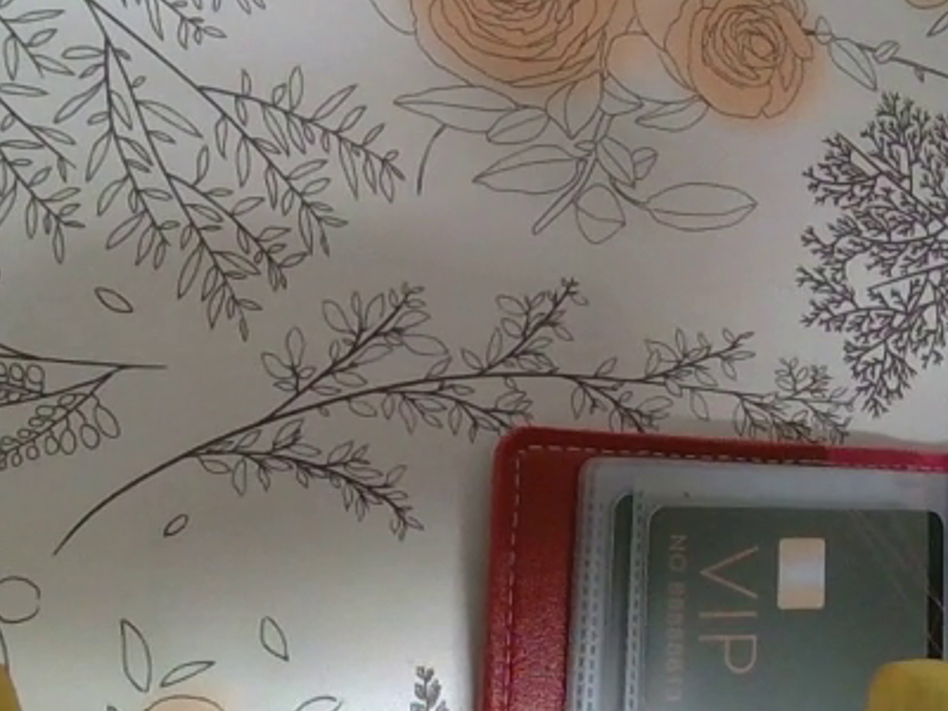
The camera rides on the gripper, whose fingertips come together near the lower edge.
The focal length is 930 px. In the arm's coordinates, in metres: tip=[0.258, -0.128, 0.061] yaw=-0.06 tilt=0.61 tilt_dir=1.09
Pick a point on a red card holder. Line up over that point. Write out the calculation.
Red card holder: at (539, 460)
Where the gripper would land: (388, 618)
Offset right in the picture ≈ 0.024 m
Offset up in the picture ≈ 0.023 m
Picture right, in the arm's axes = (cos(yaw), sin(yaw)) = (cos(-0.06), sin(-0.06)) = (0.998, -0.060)
Picture up, in the arm's axes = (-sin(yaw), cos(yaw)) = (0.060, 0.998)
Move = offset right * picture right + offset up * picture up = 0.024 * (0.998, -0.060) + 0.023 * (0.060, 0.998) = (0.025, 0.022) m
Target = tip + move = (0.258, -0.128) + (0.025, 0.022) = (0.283, -0.106) m
Distance to move = sqrt(0.025^2 + 0.022^2) = 0.033 m
Lined up before moving (within 0.02 m)? 0.033 >= 0.02, so no
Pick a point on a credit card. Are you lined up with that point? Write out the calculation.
Credit card: at (771, 610)
Where the gripper would land: (388, 618)
Offset right in the picture ≈ 0.059 m
Offset up in the picture ≈ -0.001 m
Picture right, in the arm's axes = (cos(yaw), sin(yaw)) = (cos(-0.06), sin(-0.06)) = (0.998, -0.060)
Picture up, in the arm's axes = (-sin(yaw), cos(yaw)) = (0.060, 0.998)
Move = offset right * picture right + offset up * picture up = 0.059 * (0.998, -0.060) + (-0.001) * (0.060, 0.998) = (0.059, -0.005) m
Target = tip + move = (0.258, -0.128) + (0.059, -0.005) = (0.317, -0.133) m
Distance to move = sqrt(0.059^2 + (-0.005)^2) = 0.059 m
Lined up (within 0.02 m)? 0.059 >= 0.02, so no
